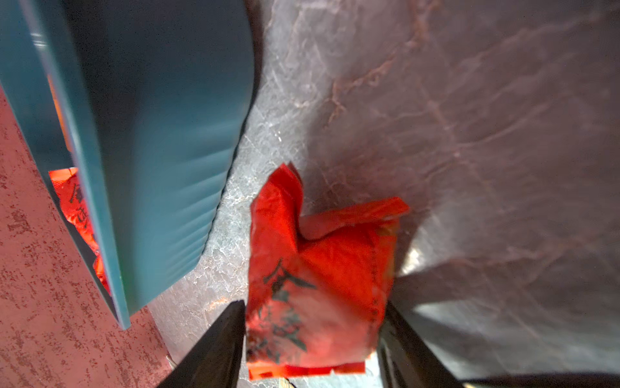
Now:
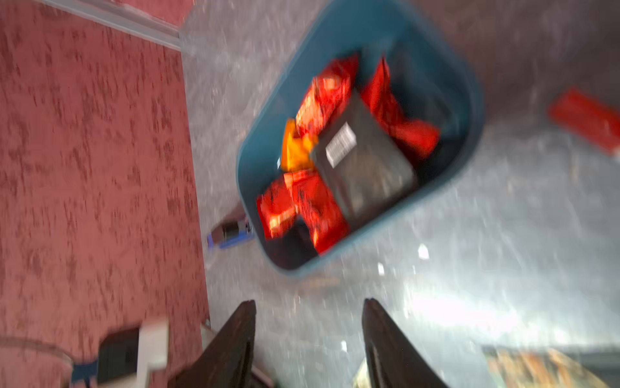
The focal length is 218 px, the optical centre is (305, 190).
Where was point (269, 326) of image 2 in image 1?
hidden
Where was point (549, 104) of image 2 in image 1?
out of view
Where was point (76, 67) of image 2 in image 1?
out of view
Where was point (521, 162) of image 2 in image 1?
[335, 38]
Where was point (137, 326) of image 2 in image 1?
moved
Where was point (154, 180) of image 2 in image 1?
[51, 219]
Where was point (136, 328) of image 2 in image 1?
moved
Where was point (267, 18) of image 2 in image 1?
out of view
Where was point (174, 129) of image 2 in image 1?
hidden
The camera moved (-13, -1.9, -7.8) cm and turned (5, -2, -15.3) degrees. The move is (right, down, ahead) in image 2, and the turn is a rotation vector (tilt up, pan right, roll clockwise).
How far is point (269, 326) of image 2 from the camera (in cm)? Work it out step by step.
Match in image 1: hidden, so can't triangulate
Estimated depth ≈ 37.7 cm
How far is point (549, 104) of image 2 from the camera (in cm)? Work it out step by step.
Match in image 1: out of view, so can't triangulate
Estimated depth ≈ 14.4 cm
